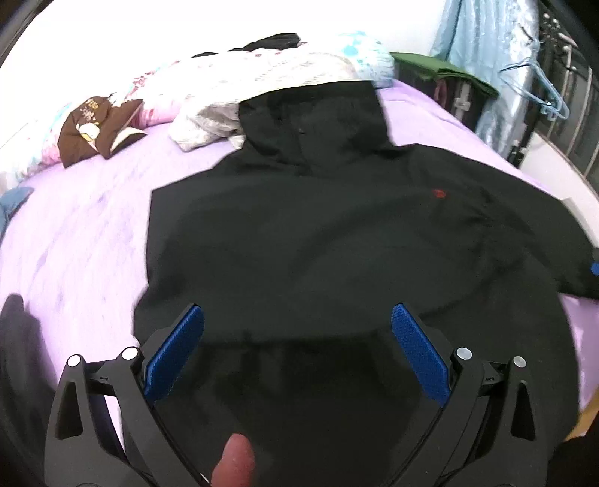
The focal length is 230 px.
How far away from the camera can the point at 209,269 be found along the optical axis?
22.0 cm

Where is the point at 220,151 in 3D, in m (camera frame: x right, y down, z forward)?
(-0.155, -0.196, 0.436)

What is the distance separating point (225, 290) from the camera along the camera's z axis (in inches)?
8.25

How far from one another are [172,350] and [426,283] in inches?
9.26

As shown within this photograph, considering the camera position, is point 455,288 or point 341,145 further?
point 341,145

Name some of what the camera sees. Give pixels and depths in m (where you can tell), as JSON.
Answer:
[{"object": "pale knit garment", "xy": [210, 120], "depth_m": 0.421}, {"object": "brown garment", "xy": [97, 124]}, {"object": "small red logo", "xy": [437, 194], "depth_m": 0.278}, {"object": "purple bed", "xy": [75, 232]}, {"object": "pink floral quilt", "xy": [157, 97], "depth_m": 0.552}, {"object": "green-topped dark case", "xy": [442, 75], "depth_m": 0.514}]

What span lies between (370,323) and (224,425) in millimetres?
161

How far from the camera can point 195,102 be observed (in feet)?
1.482

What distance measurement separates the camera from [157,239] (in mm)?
277

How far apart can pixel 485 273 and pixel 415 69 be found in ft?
2.926

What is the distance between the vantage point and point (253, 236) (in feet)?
0.811

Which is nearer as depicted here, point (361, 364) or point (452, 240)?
point (361, 364)

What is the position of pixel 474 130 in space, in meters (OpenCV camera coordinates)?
(0.800, -0.515, 0.713)

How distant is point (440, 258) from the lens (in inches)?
9.25

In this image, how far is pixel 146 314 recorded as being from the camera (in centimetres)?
20.0

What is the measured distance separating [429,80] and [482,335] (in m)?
0.854

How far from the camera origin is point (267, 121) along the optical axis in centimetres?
31.7

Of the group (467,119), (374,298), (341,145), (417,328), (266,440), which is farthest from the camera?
(467,119)
